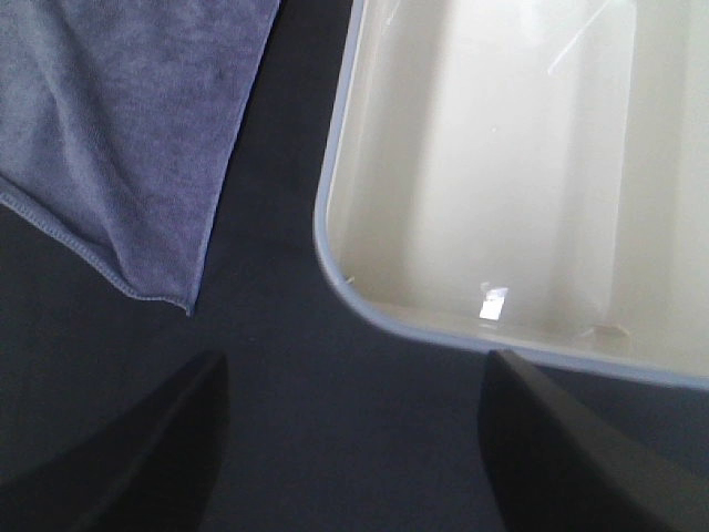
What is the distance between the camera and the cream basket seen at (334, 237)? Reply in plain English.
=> 43.7 centimeters from the camera.
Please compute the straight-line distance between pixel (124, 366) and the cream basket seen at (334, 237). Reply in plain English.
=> roughly 18.1 centimeters
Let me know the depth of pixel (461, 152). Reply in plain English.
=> Pixel (461, 152) sits about 45.2 centimeters away.
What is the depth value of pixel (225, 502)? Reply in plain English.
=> Roughly 40.1 centimeters from the viewpoint.
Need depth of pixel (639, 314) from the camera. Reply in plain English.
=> The depth is 44.5 centimeters.
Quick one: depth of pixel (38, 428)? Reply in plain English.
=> I'd estimate 39.9 centimeters.
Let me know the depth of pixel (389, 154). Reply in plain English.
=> 44.8 centimeters from the camera.
